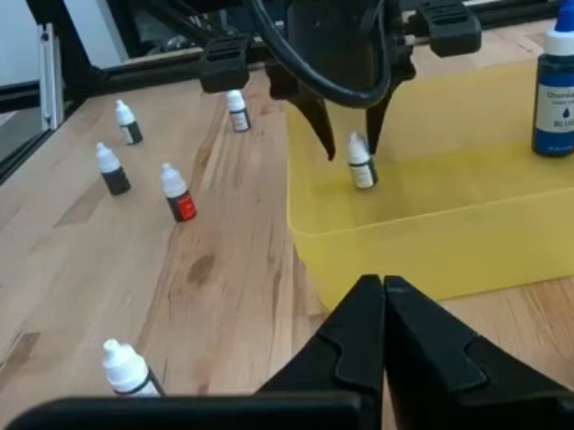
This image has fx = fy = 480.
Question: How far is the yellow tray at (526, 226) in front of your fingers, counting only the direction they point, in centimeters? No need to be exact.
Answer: 13

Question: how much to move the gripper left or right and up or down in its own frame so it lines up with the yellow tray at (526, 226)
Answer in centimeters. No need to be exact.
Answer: right by 9 / down by 4

